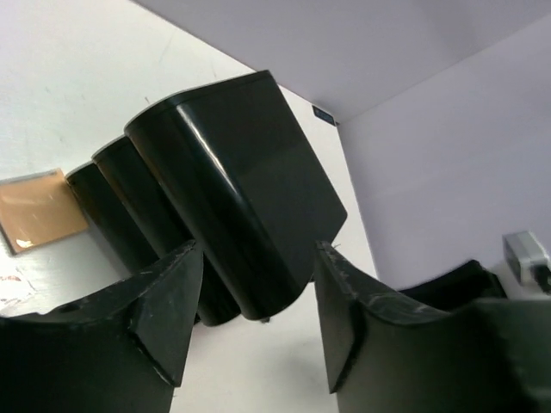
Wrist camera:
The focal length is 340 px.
Input: How far apart, point to point, are point (82, 83) and point (270, 260) in centimeters? No need to be exact. Answer in JSON.
Output: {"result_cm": 32}
Input: Depth order question: does point (444, 260) come after point (270, 260) going away from the camera? Answer in JSON.
Output: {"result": true}
Input: Quick one: depth of point (166, 304) in centimeters? No need to be exact. Answer in JSON.
Output: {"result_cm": 9}
Input: depth from camera for point (412, 145)
I need it in centimeters. No need to be exact. Answer in JSON.
Output: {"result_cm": 86}
Input: How far away from the viewer does point (117, 115) sit in centimeters? No need to be exact. Answer in JSON.
Output: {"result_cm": 42}
